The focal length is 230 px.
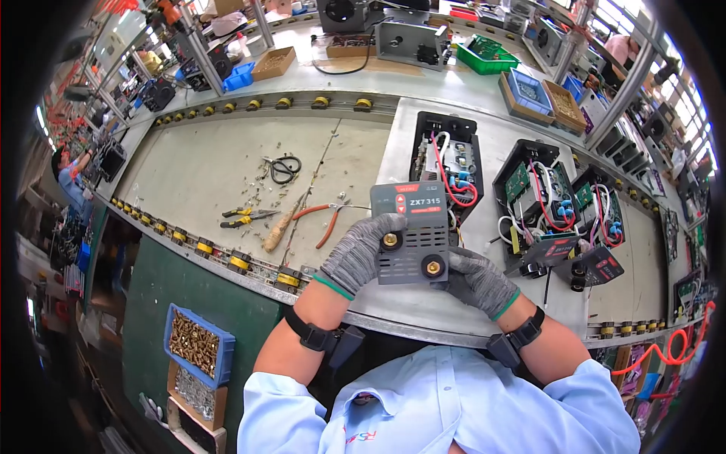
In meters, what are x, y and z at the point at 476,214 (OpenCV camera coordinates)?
(0.228, -0.029, 0.466)

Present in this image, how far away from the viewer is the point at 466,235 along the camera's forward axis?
45.6 cm

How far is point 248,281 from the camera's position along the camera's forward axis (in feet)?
1.444

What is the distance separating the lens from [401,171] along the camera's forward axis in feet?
1.754

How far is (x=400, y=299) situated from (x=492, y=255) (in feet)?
0.702

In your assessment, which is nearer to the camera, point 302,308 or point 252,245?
point 302,308

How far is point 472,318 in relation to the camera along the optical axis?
1.311ft

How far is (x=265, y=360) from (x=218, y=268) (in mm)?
286

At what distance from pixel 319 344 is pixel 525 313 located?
0.321m

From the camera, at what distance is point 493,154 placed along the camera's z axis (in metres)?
0.530

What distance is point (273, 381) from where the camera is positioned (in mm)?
253

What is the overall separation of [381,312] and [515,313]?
0.238m

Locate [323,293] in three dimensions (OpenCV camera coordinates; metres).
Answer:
(-0.065, 0.089, 0.305)

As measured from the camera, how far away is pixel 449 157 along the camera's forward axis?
37.3 centimetres

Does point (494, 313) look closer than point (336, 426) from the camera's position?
No

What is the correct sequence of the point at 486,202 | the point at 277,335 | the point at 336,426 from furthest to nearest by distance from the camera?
1. the point at 486,202
2. the point at 277,335
3. the point at 336,426

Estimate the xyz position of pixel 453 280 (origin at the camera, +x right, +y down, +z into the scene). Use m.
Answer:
(0.147, 0.093, 0.389)

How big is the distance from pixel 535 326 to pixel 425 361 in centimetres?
21.5

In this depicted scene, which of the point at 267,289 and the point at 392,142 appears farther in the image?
the point at 392,142

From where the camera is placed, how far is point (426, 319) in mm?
404

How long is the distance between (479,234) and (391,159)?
0.269 meters

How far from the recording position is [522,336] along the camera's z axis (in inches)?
10.97

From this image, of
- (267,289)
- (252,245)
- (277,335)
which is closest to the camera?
(277,335)
